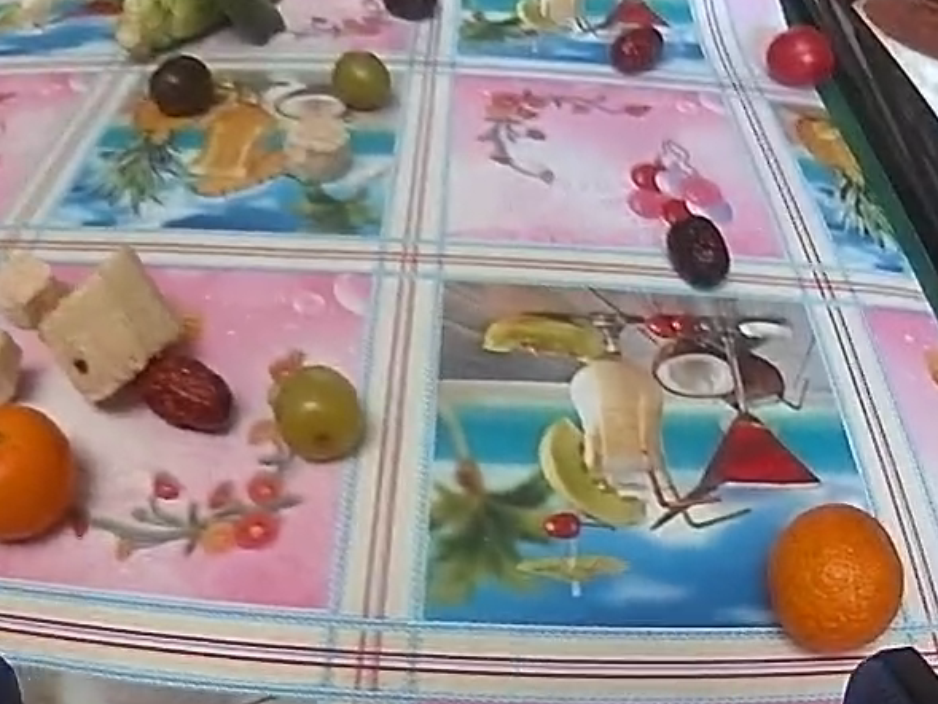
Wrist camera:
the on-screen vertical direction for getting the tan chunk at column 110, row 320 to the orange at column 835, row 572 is down
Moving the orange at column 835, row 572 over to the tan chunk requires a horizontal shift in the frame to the left.
